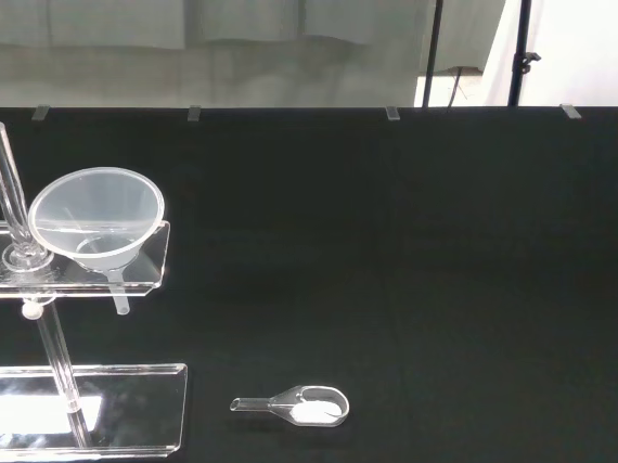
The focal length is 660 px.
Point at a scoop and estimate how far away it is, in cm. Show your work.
Location: (303, 409)
Edge pixels: (231, 406), (348, 406)
Size in pixels = 348 - 231 = 117 px
True size ~ 10.6 cm
Depth = focal length * true size / size in pixels = 660 * 10.6 / 117 = 59.8 cm
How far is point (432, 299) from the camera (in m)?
0.719
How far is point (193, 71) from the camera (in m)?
1.208
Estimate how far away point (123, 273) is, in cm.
46.8
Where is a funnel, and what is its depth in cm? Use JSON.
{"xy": [99, 221], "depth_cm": 49.0}
